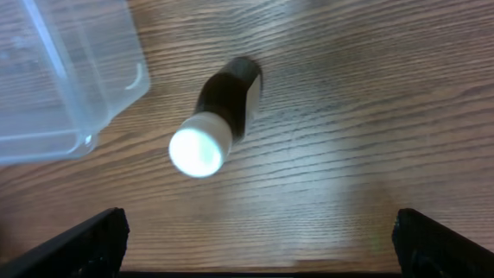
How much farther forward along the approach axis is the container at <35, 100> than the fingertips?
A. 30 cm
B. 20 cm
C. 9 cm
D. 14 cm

B

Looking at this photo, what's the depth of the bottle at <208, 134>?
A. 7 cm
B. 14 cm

B

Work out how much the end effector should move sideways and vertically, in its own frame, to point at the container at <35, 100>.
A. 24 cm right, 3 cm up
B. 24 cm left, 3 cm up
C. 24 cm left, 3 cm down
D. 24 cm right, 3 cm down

C

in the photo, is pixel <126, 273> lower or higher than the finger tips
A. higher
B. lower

B

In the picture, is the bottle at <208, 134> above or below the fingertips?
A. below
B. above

B

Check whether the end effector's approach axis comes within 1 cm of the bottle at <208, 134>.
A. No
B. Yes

A

